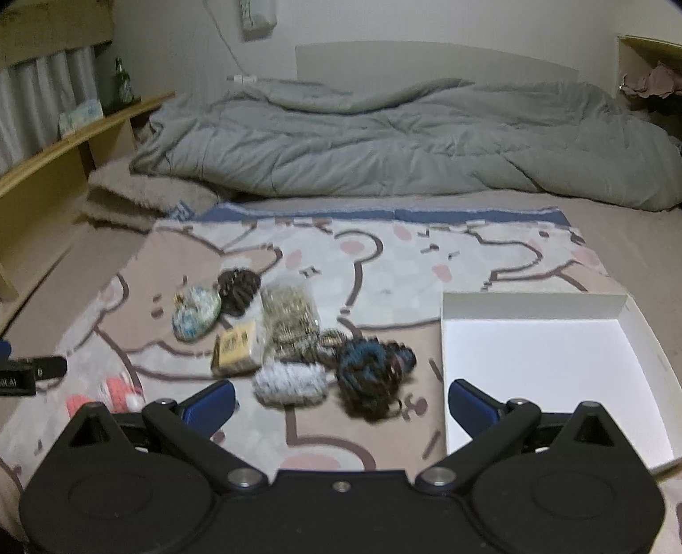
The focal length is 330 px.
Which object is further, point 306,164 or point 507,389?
point 306,164

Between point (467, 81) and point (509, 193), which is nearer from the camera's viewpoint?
point (509, 193)

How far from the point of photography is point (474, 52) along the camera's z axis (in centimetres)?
97.9

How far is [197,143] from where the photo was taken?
76.0cm

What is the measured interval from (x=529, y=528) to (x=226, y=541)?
4.8cm

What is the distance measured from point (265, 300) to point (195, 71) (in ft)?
4.099

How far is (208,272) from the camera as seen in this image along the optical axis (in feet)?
1.962

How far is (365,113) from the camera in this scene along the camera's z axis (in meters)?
1.004

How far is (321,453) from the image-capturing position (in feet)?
0.999

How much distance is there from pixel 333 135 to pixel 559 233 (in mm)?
636

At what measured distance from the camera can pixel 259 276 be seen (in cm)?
56.8

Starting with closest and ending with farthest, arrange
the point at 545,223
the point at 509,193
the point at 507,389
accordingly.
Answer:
the point at 507,389 → the point at 545,223 → the point at 509,193

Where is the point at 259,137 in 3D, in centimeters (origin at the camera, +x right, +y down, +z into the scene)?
(-22.2, -38.6, 83.4)

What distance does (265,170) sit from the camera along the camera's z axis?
0.802 metres

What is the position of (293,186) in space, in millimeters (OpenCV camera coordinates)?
(-122, -231, 821)

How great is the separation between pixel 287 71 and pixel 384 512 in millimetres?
1404

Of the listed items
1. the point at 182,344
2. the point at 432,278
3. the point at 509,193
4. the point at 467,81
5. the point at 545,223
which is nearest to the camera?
the point at 182,344

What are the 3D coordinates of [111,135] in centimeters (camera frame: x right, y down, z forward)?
(-87.5, -55.8, 95.5)

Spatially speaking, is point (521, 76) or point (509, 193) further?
point (521, 76)

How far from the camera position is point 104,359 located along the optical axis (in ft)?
1.389

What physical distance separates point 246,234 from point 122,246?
382 millimetres

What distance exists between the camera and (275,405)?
0.357 metres

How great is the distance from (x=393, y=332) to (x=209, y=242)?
1.453ft
